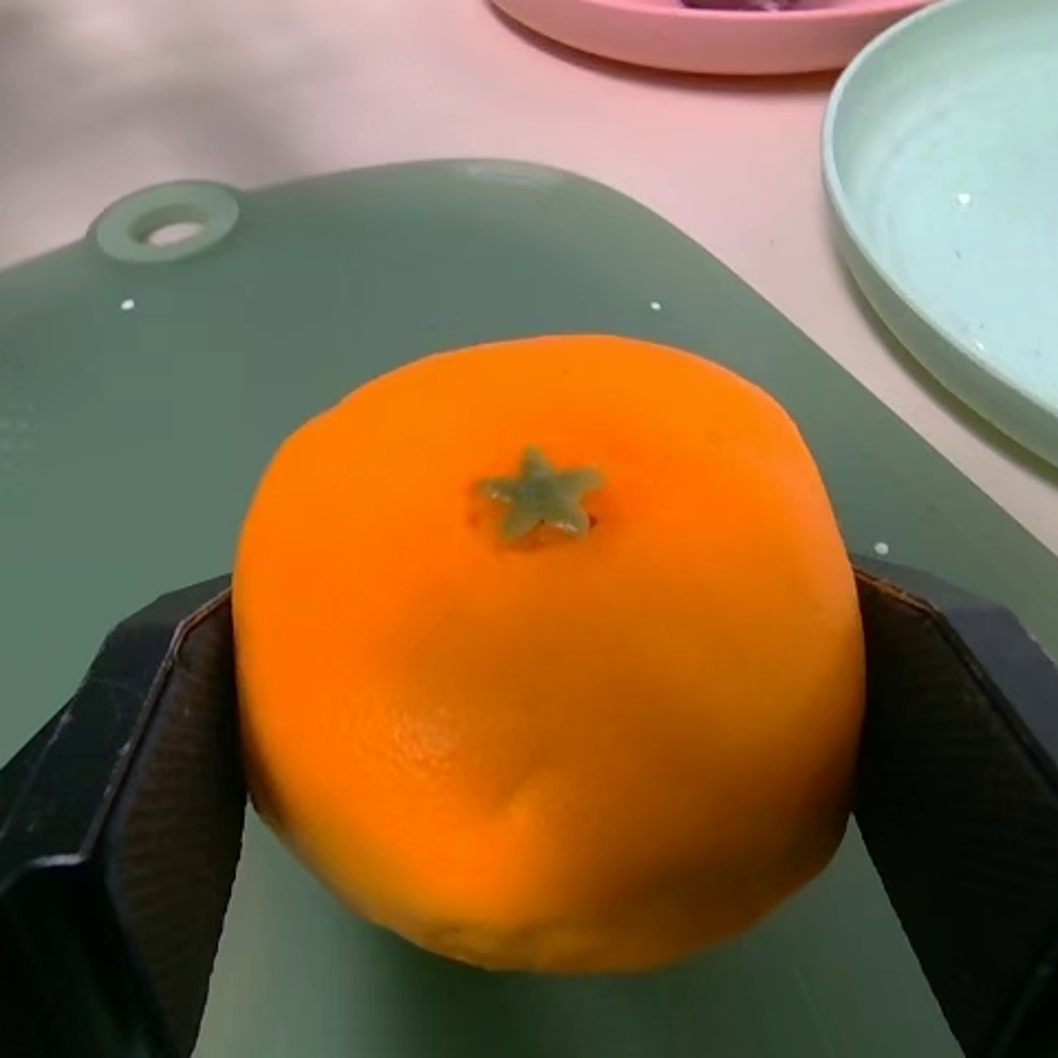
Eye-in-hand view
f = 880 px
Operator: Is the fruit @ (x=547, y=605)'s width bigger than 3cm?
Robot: yes
